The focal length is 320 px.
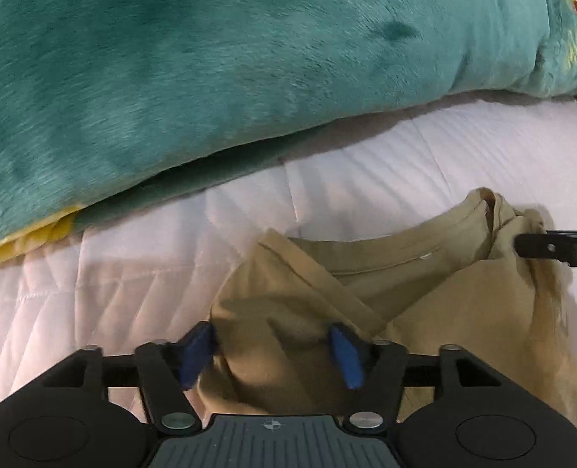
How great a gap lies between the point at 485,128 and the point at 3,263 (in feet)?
1.45

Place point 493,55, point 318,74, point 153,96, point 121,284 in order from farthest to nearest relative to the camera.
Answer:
point 493,55
point 121,284
point 318,74
point 153,96

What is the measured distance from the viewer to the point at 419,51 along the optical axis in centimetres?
13.5

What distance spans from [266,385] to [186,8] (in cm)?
15.1

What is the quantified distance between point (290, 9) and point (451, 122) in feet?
0.80

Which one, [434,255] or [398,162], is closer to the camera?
[434,255]

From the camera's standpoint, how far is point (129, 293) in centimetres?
14.9

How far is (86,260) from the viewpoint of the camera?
0.15 meters

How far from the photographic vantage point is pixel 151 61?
85mm

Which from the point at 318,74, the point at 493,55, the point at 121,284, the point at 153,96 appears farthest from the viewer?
the point at 493,55

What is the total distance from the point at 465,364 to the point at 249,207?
14.1 cm

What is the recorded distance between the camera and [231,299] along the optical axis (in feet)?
0.50

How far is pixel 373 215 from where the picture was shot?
7.80 inches

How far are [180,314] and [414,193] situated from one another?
17.3 cm

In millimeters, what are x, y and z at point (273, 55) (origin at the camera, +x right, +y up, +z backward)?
(-5, 65, -102)

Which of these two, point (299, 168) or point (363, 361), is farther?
point (299, 168)

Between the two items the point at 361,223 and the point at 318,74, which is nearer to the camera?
the point at 318,74

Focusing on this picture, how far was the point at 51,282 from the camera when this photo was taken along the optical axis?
0.14m

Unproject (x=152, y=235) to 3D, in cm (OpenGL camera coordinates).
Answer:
(-7.6, 0.0, -16.7)

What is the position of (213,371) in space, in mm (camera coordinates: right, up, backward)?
(-34, -63, -133)

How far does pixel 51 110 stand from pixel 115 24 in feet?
0.11

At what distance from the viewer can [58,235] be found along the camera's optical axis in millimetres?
148

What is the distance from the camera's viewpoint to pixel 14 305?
0.426 ft
